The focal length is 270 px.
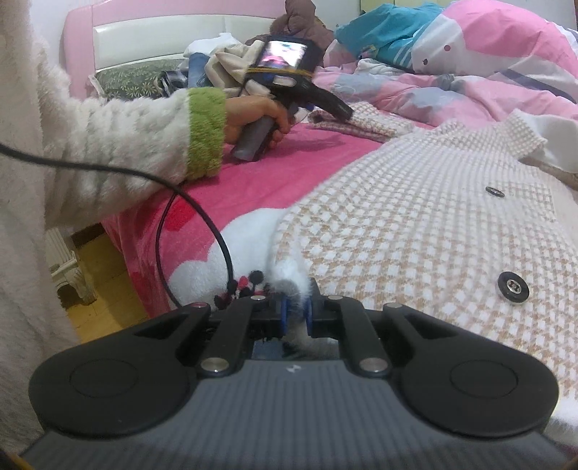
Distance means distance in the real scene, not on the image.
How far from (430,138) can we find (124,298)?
38.21 inches

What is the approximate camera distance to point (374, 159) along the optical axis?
317mm

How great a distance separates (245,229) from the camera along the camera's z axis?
227 mm

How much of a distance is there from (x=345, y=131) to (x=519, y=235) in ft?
1.209

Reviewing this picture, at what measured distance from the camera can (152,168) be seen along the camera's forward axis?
251 millimetres

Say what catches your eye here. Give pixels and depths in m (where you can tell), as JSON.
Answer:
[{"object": "pink bed sheet", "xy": [296, 170], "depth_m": 0.328}, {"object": "thin black cable", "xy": [202, 213]}, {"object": "teal garment", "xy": [383, 29], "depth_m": 0.708}, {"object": "jacket", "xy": [415, 235], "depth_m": 0.195}]

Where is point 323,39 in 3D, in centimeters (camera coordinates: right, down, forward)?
(13.5, -85.3, 104.0)

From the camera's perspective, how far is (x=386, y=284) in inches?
6.07

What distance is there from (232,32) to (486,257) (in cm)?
140.4

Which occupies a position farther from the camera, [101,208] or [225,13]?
[225,13]

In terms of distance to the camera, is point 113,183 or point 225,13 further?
point 225,13

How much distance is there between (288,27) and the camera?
1068 millimetres

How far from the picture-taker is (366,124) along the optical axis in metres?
0.459

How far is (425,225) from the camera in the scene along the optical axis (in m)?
0.207

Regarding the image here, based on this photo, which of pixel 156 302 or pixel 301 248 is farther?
pixel 156 302

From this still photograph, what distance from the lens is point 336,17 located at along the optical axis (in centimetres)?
170.7

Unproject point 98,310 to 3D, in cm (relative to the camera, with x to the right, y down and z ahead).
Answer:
(-65.8, 28.8, 70.6)

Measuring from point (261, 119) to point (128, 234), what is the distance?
232 mm
